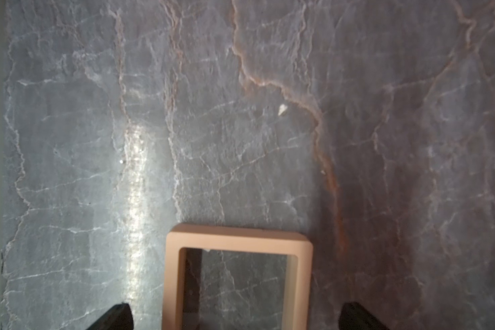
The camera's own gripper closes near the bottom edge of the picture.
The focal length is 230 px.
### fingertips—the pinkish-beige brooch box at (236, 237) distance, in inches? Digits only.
1.2

